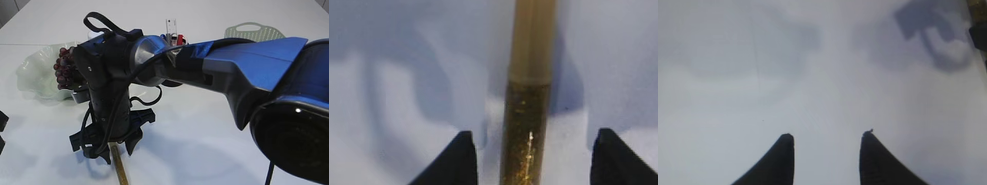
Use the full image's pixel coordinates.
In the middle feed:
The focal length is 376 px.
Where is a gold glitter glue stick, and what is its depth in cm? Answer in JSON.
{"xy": [522, 176], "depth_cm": 12.4}
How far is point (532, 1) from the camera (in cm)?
10.7
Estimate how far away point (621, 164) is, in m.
0.094
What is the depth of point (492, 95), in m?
0.130
